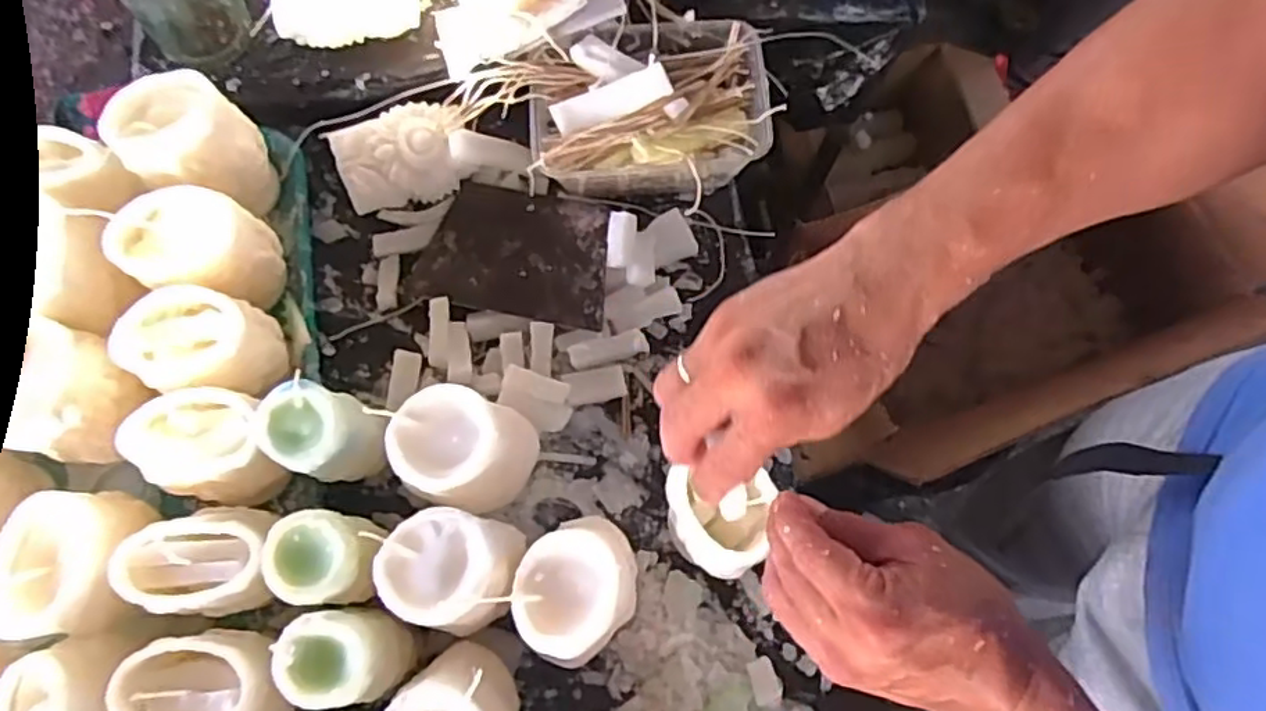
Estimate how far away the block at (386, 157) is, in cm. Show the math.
Edges: (336, 167), (457, 168)
True size ≈ 9.0 cm
Apparent size = √((457 − 336)² + (168 − 167)²) = 121 px
Focal length ≈ 780 px
Distance = focal length × true size / apparent size = 780 × 9.0 / 121 = 58.0 cm
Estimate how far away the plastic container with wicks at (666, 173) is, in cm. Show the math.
Edges: (528, 107), (771, 107)
True size ≈ 18.1 cm
Apparent size = 771 − 528 = 243 px
Distance = focal length × true size / apparent size = 780 × 18.1 / 243 = 58.1 cm
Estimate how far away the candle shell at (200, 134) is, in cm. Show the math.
Edges: (126, 85), (264, 216)
True size ≈ 13.2 cm
Apparent size = √((264 − 126)² + (216 − 85)²) = 190 px
Distance = focal length × true size / apparent size = 780 × 13.2 / 190 = 54.2 cm
